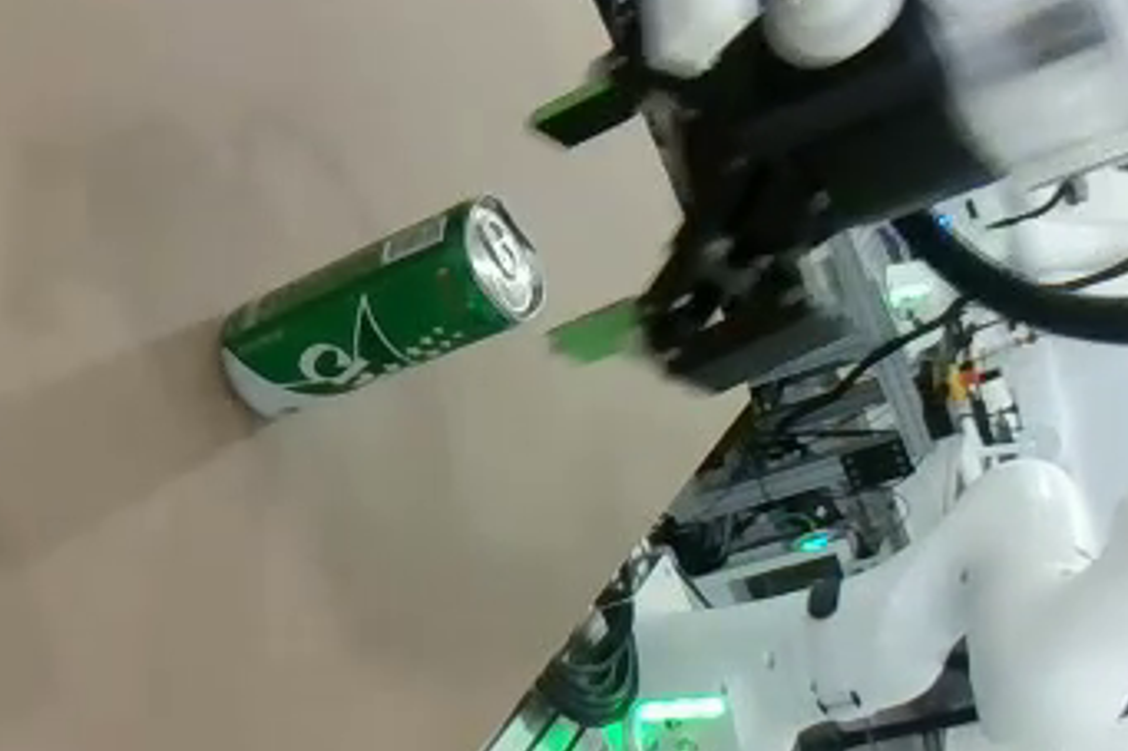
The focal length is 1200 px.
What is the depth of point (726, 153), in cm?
36.2
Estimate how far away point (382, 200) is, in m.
0.629
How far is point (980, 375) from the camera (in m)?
2.671
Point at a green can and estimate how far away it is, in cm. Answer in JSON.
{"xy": [448, 282], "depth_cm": 43.4}
